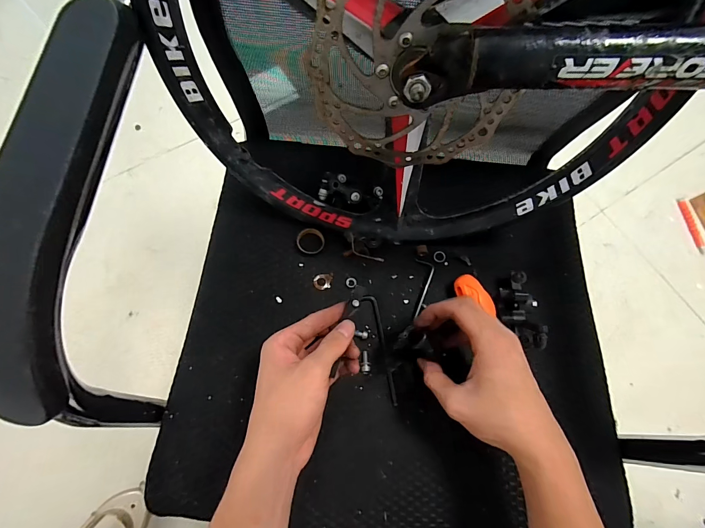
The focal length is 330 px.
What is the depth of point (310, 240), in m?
0.393
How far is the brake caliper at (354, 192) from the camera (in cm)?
39.7
